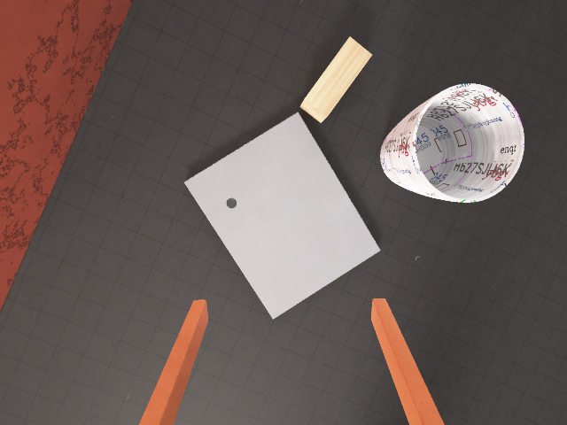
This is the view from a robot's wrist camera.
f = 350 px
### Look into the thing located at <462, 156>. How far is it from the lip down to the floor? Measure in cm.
8

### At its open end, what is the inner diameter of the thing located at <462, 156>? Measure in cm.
7

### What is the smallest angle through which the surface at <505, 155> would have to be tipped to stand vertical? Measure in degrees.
3

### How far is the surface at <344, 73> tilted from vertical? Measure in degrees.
90

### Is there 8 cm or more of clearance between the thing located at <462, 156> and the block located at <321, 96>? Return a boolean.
False

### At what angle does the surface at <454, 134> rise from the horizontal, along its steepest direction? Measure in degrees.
81

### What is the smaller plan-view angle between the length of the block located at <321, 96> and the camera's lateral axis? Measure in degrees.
54

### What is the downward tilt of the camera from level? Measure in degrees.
84

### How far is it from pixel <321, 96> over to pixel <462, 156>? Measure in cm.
12

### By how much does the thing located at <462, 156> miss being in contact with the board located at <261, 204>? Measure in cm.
4

